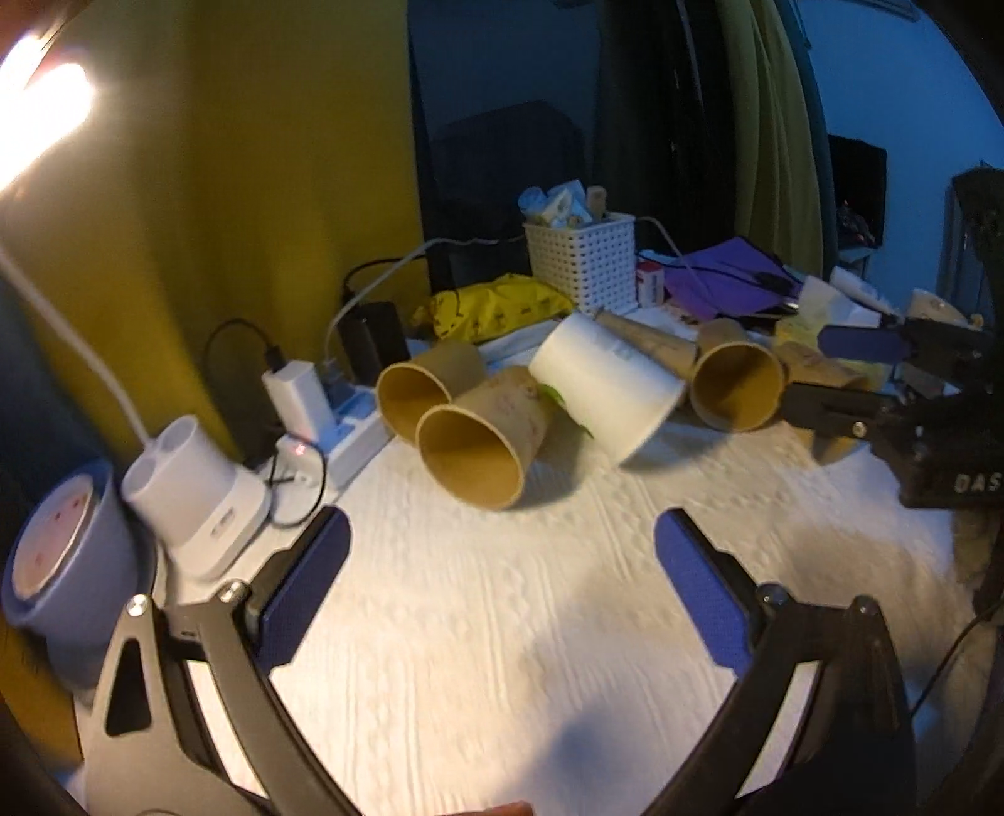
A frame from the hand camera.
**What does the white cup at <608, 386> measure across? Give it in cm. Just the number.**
5.7

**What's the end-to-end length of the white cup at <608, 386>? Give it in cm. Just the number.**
8.3

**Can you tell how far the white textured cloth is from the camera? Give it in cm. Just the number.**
15.8

